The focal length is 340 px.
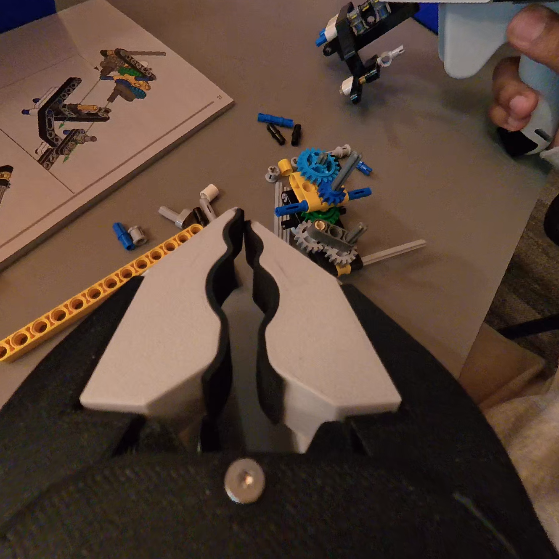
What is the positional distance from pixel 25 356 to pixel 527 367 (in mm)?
308

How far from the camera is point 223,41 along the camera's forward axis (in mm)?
235

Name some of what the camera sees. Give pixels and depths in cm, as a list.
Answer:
- long yellow beam (96, 292): 14.9 cm
- open instruction booklet (22, 125): 16.4 cm
- black angled sub-assembly (358, 43): 22.7 cm

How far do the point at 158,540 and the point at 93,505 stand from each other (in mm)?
11

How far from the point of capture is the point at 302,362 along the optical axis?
2.96 inches

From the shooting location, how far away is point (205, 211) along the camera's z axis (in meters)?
0.179

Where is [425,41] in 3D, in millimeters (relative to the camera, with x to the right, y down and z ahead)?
(133, -223, 306)

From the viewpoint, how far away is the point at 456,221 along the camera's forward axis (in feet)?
0.768

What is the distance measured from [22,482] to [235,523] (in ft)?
0.114

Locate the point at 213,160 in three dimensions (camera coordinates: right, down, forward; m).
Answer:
(-0.041, -0.074, 0.197)

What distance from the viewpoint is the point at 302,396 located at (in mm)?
71

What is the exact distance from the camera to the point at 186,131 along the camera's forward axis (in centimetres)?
19.3

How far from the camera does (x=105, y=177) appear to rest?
16.8cm

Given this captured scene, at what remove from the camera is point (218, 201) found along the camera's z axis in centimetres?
18.8
